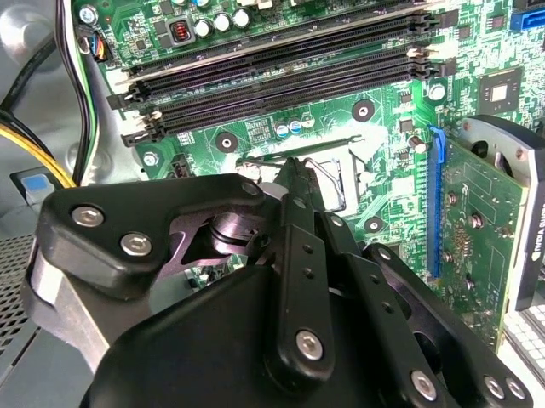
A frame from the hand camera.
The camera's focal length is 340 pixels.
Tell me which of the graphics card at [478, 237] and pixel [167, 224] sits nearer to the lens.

pixel [167, 224]

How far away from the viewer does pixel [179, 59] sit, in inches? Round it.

approx. 6 inches

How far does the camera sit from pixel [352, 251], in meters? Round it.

approx. 0.11 meters

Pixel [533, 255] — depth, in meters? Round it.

approx. 0.14 meters

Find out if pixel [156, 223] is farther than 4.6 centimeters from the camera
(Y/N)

Y

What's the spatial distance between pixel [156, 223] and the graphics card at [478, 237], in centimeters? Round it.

approx. 15 centimeters

